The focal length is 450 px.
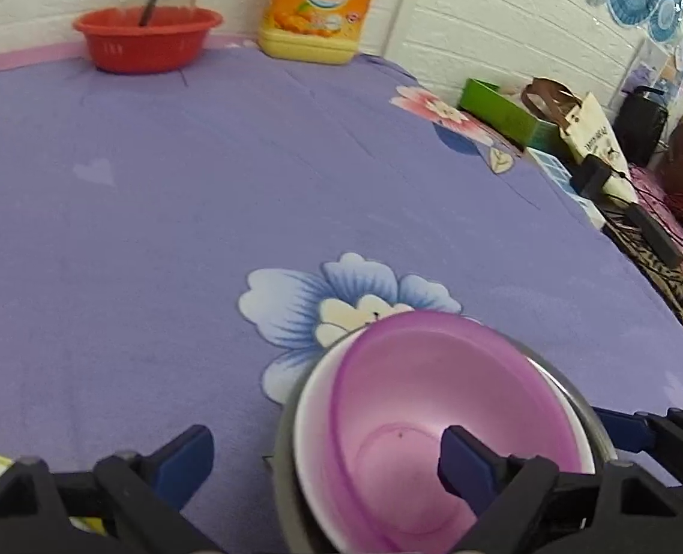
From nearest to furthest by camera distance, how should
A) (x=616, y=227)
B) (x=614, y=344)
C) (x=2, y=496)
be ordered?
(x=2, y=496)
(x=614, y=344)
(x=616, y=227)

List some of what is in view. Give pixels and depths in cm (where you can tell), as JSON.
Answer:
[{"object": "purple bowl", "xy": [445, 419]}, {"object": "white bowl", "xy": [312, 442], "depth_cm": 12.1}]

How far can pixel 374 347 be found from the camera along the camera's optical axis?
0.159m

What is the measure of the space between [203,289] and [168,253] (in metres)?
0.034

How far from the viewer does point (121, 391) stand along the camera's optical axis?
0.560ft

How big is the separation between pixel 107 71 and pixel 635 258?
78.9 centimetres

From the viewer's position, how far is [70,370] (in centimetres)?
17.0

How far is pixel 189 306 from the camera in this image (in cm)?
21.5

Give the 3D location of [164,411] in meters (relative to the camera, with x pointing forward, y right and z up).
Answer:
(0.170, -0.074, -0.055)

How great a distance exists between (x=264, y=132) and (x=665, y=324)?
0.403 meters

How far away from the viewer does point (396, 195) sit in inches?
13.68

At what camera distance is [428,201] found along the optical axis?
0.353 m

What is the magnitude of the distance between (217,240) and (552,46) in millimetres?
994

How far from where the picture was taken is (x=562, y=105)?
78.5 cm

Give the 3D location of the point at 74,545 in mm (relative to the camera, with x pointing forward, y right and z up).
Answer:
(52, -43, -41)

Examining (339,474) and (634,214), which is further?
(634,214)

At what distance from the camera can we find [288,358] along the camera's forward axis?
207mm

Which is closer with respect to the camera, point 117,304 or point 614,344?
point 117,304
